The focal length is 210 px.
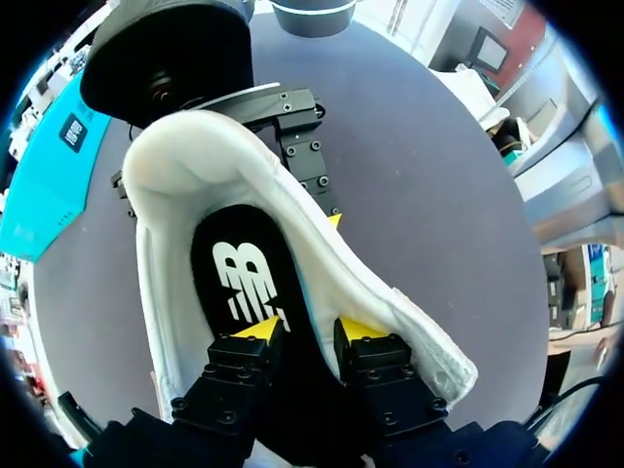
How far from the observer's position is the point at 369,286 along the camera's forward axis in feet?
0.268

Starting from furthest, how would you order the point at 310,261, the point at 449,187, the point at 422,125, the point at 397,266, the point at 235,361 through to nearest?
the point at 422,125, the point at 449,187, the point at 397,266, the point at 310,261, the point at 235,361

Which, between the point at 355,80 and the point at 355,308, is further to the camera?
the point at 355,80

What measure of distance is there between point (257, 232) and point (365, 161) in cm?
13.0

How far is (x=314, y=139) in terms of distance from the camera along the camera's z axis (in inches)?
4.04

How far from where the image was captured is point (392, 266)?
6.19 inches

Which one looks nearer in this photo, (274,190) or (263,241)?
(274,190)

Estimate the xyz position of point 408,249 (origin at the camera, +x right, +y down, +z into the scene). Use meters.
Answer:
(0.083, 0.009, 0.162)

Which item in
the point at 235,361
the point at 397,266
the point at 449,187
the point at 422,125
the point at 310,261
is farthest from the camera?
the point at 422,125

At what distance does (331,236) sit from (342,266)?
13mm

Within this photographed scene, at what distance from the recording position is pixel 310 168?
0.106 meters

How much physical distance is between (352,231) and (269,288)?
3.34 inches

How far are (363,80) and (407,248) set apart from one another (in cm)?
24.3

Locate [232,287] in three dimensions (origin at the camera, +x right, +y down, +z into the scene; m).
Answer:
(-0.043, 0.026, 0.105)

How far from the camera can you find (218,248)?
10.5cm

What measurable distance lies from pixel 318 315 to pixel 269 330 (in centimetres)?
2.7

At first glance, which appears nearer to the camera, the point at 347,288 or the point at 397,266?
the point at 347,288

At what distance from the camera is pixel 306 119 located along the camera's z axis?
92 mm

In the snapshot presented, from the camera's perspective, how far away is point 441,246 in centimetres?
16.6

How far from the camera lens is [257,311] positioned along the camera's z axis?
106mm

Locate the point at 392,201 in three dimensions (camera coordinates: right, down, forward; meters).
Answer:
(0.073, -0.033, 0.173)

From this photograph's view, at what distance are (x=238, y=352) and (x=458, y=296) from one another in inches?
7.46

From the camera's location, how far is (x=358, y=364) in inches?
2.60
